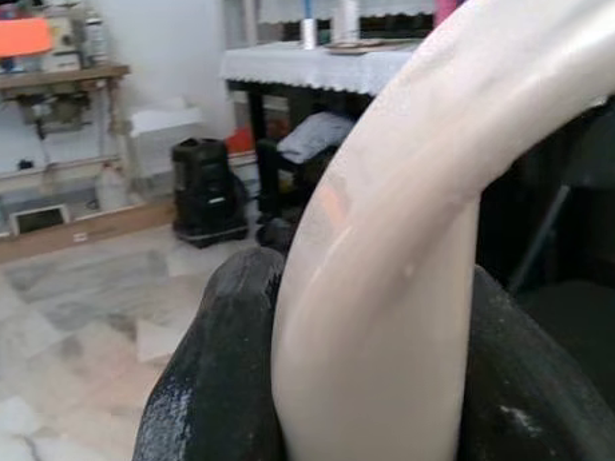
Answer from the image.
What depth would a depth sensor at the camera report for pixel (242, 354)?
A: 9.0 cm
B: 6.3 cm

B

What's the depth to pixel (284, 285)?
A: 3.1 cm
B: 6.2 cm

B

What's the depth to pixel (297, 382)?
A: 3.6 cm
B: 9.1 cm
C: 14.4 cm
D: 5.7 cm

D

